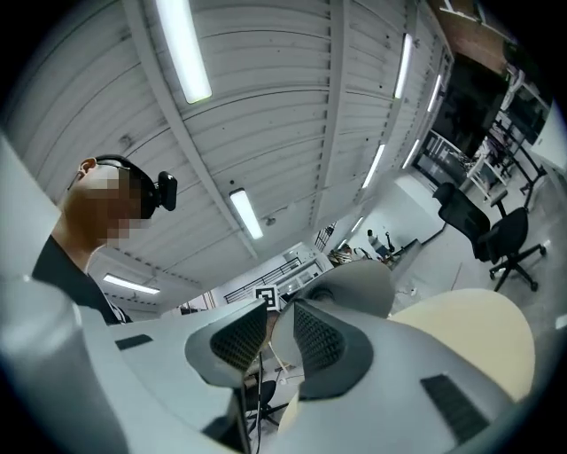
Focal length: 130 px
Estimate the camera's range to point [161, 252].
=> Looks like 2.04 meters.
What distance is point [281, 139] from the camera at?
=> About 1.71 meters.
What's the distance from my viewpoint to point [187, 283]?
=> Roughly 3.12 meters.
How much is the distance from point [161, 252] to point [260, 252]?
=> Looks like 2.64 meters.
